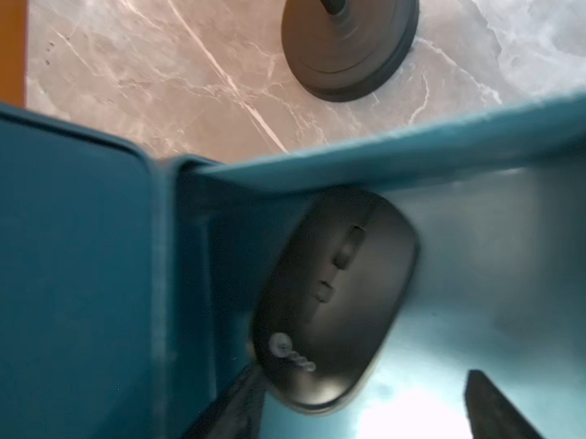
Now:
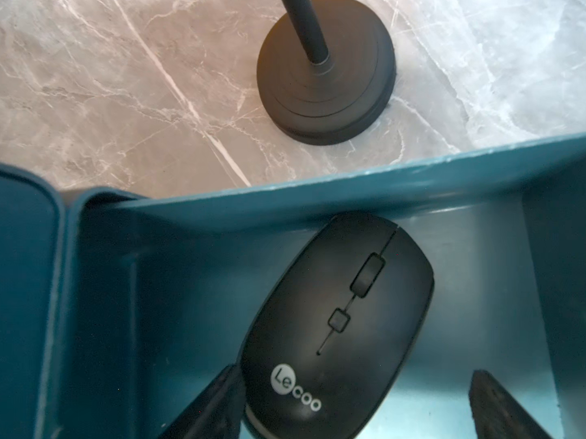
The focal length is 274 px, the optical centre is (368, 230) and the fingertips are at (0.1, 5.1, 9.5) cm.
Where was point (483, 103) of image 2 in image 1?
[519, 30]
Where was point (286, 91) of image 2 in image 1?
[308, 49]
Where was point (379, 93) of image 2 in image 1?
[400, 37]
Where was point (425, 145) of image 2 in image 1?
[452, 87]
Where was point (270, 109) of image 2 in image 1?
[295, 71]
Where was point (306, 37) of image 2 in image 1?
out of view
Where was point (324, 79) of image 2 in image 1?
[343, 30]
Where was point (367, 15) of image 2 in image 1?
out of view
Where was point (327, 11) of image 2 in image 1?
out of view
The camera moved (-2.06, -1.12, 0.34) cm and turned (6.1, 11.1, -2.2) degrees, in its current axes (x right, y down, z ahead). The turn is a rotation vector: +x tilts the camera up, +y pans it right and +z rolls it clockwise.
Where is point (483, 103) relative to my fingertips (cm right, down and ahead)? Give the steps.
Match in image 1: (519, 30)
Lens distortion: small
With the camera's turn undone = (519, 30) rotated by (-6.1, -11.1, 2.2) degrees = (455, 89)
Parallax in x = 455 − 483 = -28 px
Pixels from centre = 455 − 368 = 87 px
Depth = (focal length × move right − pixels from centre × move ahead) / parallax = (274 × (-2.06) − 87 × 0.34) / (-28) = (-564.44 − 29.58) / (-28) = -594.02 / (-28) = 21.2 cm
Right of the camera ≈ 9.0 cm
Down from the camera ≈ -9.2 cm
Offset = (right, down, depth) − fingertips = (9.0, -9.2, 21.2) − (0.1, 5.1, 9.5) = (8.9, -14.3, 11.7) cm
Would closing now pinch that exact spot? no
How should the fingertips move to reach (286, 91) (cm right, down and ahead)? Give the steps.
Match in image 1: (308, 49)
Lens distortion: small
With the camera's turn undone = (308, 49) rotated by (-6.1, -11.1, 2.2) degrees = (262, 76)
Parallax in x = 262 − 286 = -24 px
Pixels from centre = 262 − 368 = -106 px
Depth = (focal length × move right − pixels from centre × move ahead) / parallax = (274 × (-2.06) − (-106) × 0.34) / (-24) = (-564.44 − (-36.04)) / (-24) = -528.4 / (-24) = 22.0 cm
Right of the camera ≈ -6.6 cm
Down from the camera ≈ -10.5 cm
Offset = (right, down, depth) − fingertips = (-6.6, -10.5, 22.0) − (0.1, 5.1, 9.5) = (-6.7, -15.6, 12.5) cm
Would closing now pinch that exact spot? no
